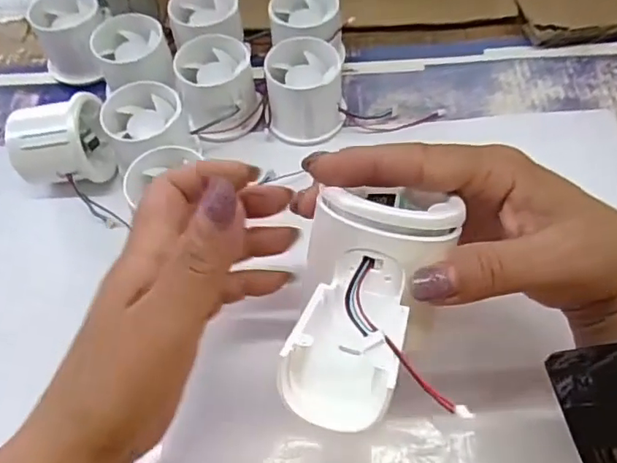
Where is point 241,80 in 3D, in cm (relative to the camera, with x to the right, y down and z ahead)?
(-4.6, -10.3, 37.7)

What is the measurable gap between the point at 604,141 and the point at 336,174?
256 mm

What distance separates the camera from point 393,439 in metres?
0.295

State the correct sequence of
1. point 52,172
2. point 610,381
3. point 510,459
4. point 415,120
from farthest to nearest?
1. point 415,120
2. point 52,172
3. point 510,459
4. point 610,381

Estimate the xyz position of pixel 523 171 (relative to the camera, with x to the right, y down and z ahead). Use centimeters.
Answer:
(8.8, -2.5, 22.6)

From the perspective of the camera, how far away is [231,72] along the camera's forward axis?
0.386 metres

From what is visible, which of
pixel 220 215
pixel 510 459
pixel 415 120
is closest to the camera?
pixel 220 215

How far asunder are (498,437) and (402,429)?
50 millimetres

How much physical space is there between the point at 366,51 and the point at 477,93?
0.094m

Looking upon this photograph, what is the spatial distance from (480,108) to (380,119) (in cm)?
7.3

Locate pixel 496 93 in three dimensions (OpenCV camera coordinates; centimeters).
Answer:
(13.9, -10.2, 40.7)

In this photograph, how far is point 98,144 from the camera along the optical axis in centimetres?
37.4

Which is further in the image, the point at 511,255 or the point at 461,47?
the point at 461,47

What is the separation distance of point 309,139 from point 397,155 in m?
0.185

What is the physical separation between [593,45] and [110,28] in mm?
365

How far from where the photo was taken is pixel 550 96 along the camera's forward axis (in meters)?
0.403

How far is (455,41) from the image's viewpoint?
0.440 meters

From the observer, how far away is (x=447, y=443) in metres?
0.293

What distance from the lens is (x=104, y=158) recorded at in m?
0.382

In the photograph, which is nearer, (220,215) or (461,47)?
(220,215)

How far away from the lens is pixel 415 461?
0.947 feet

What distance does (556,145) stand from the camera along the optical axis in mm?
371
